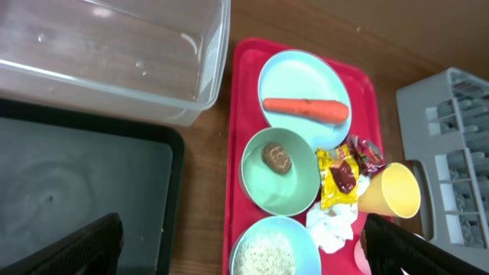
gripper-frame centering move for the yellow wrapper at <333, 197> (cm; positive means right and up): (11.9, -14.4)
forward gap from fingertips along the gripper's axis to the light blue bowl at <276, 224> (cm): 17.0
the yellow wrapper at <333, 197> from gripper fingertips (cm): 26.7
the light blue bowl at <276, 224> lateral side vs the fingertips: right
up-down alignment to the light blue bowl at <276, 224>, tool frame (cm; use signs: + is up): -17.1
